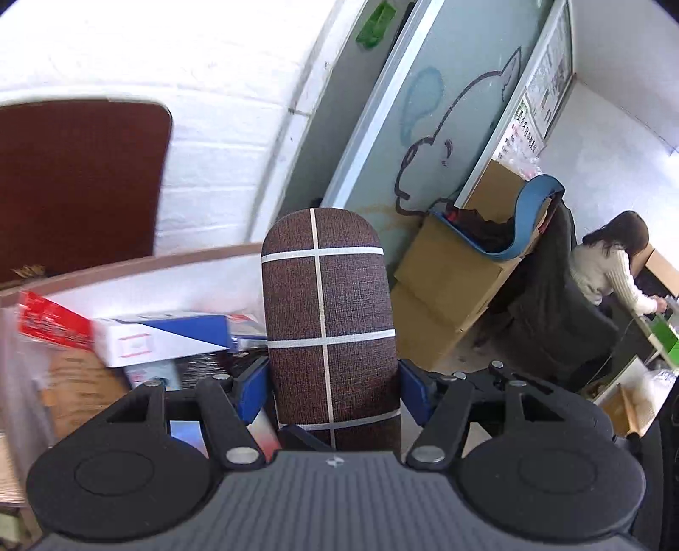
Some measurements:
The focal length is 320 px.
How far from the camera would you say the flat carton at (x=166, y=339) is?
Approximately 23.0 cm.
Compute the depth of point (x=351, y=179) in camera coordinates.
63.9 cm.
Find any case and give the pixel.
(x=329, y=335)
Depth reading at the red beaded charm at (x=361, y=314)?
This image doesn't seem to have a red beaded charm in it.
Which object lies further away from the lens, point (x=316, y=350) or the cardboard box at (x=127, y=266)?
The cardboard box at (x=127, y=266) is farther.
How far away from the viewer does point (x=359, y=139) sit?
About 58.5 cm.
